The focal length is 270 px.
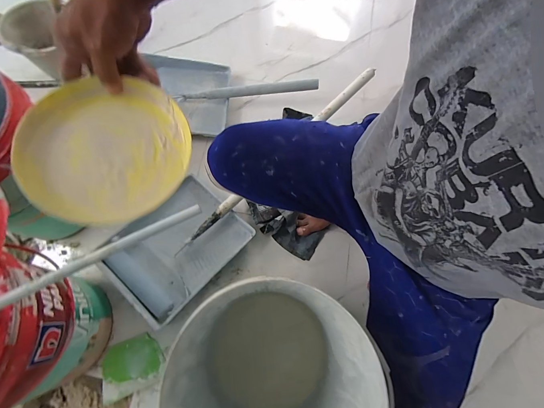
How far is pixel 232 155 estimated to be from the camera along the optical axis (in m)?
0.42

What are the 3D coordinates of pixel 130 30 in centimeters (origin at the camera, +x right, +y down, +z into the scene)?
(-15.1, -18.4, 29.0)

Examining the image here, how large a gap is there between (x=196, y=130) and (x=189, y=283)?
458mm

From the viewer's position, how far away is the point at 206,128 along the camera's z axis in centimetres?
86.0

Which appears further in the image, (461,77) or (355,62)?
(355,62)

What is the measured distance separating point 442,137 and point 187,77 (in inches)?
34.88

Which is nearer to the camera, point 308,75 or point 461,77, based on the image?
point 461,77

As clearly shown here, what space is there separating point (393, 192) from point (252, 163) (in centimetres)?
20.8

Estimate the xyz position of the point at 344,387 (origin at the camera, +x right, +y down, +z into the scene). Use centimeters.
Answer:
(13.3, 34.2, 49.7)

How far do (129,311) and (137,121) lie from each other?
598 millimetres

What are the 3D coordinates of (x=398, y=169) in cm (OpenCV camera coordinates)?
(15.6, -4.2, 34.2)

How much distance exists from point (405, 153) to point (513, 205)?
123 mm

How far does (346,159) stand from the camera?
475mm

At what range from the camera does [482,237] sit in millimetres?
245

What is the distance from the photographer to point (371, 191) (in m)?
0.46

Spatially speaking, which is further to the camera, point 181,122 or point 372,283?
point 372,283

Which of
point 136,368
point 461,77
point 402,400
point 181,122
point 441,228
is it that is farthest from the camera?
point 136,368

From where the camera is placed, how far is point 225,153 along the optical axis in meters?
0.42

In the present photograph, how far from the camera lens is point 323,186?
48.1cm

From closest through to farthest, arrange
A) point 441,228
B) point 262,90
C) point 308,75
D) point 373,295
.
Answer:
point 441,228 → point 373,295 → point 262,90 → point 308,75

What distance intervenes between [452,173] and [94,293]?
784mm

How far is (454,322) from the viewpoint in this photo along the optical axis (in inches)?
18.34

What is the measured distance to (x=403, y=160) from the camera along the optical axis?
0.32m
